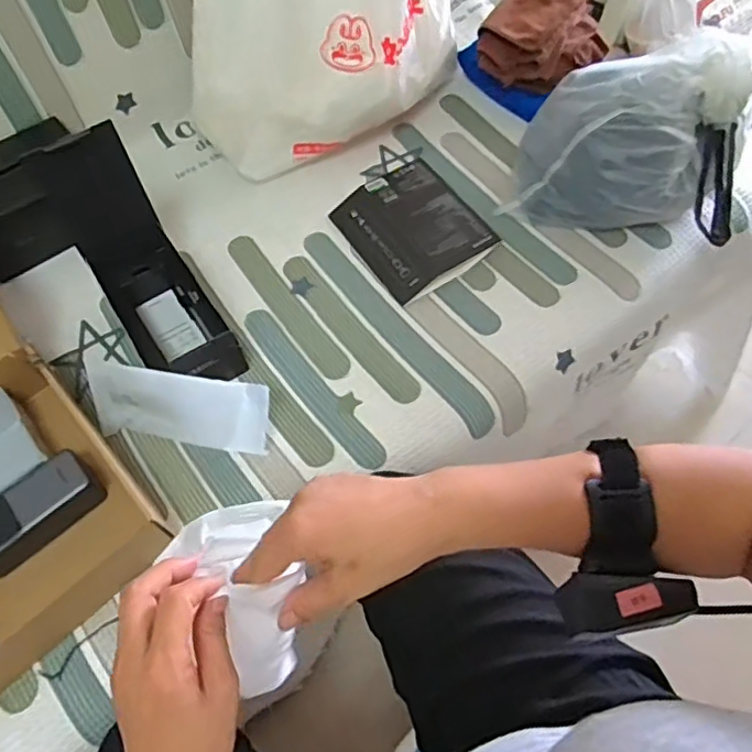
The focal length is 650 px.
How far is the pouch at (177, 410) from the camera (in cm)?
69.8
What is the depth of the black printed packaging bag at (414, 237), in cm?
85.7
